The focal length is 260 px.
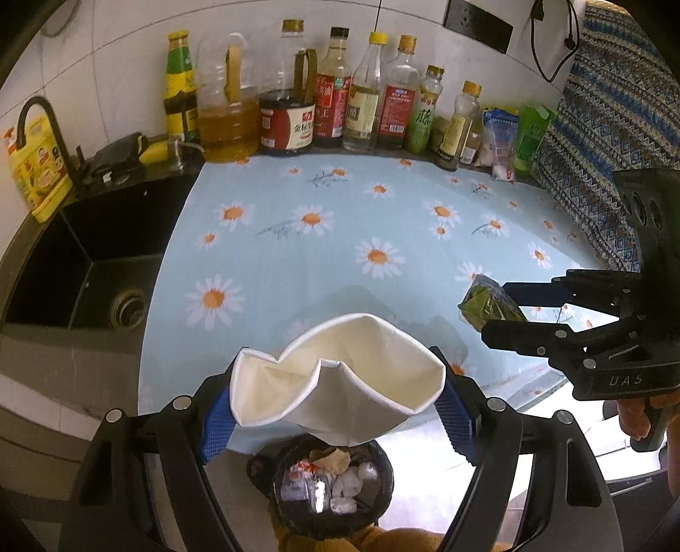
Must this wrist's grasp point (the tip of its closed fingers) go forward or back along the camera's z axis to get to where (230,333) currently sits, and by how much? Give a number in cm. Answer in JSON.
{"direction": "forward", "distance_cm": 9.3}

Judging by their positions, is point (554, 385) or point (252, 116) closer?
point (252, 116)

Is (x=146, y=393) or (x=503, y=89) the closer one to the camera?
(x=146, y=393)

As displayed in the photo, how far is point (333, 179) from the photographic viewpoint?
39.4cm

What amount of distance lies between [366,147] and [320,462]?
66.2 cm

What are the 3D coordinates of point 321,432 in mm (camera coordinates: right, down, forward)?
(-10, 75, 118)

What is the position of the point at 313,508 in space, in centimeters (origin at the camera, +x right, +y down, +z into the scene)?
(-6.0, 48.0, 40.4)

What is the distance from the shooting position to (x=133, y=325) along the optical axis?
1.299 feet

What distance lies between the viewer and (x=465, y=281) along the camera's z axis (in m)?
0.296

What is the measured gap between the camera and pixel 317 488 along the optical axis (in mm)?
437

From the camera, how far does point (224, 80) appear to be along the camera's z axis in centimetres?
29.7

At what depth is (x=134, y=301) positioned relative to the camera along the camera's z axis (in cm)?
43.9

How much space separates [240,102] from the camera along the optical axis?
33.5cm

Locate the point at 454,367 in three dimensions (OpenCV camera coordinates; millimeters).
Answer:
(109, 80, 228)

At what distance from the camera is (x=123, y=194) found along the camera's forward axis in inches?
14.19

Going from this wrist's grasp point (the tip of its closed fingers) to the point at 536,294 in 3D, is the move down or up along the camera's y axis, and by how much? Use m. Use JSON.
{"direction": "up", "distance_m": 0.027}

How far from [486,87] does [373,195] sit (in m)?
0.440

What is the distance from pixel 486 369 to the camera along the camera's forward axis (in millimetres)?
229

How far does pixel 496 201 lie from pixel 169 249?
0.557 meters

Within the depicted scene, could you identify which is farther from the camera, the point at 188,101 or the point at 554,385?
the point at 554,385

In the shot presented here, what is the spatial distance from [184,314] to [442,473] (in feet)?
3.675

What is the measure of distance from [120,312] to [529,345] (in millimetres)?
650

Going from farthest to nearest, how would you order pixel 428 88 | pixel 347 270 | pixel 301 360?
pixel 428 88
pixel 347 270
pixel 301 360

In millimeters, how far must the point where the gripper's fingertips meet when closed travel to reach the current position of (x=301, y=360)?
43

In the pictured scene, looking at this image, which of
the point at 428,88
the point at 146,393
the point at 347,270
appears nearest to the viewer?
the point at 146,393

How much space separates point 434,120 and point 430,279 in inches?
16.33

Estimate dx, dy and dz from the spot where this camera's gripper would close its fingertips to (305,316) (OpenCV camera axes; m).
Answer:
(-0.033, -0.004, 0.114)
